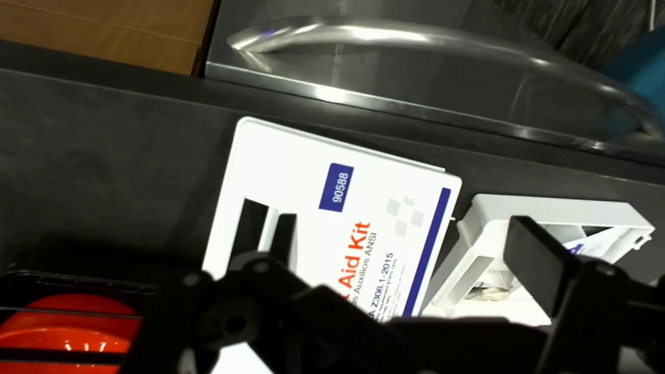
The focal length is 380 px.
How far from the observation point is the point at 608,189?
421 mm

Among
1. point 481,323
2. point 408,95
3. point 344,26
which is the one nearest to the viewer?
point 481,323

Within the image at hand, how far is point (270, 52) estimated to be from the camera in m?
0.348

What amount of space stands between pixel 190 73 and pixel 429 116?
0.230 meters

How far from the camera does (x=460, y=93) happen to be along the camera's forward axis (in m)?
0.399

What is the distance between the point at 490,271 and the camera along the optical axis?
451 millimetres

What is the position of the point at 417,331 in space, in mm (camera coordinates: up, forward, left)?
(-34, 90, -20)

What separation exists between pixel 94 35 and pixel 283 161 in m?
0.238

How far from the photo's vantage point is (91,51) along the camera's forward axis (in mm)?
339

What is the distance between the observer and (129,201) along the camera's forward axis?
13.59 inches

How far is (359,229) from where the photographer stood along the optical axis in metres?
0.313

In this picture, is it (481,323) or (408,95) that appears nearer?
(481,323)

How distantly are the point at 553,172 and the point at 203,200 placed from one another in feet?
1.144

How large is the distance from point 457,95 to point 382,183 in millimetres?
152

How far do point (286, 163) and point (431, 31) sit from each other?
0.622ft

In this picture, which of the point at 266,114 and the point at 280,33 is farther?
the point at 280,33

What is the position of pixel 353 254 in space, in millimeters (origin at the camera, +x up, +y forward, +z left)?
(-55, 316, -16)

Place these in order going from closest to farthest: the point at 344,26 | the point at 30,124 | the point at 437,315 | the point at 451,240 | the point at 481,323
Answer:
the point at 481,323 → the point at 30,124 → the point at 344,26 → the point at 451,240 → the point at 437,315

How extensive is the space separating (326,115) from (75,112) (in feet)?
0.621

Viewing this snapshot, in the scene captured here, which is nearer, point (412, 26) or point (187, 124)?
point (187, 124)

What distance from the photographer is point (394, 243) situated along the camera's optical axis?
330 millimetres

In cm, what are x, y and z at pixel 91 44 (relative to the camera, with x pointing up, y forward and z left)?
(12.9, 34.5, 22.0)

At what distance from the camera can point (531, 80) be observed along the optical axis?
46.0 cm
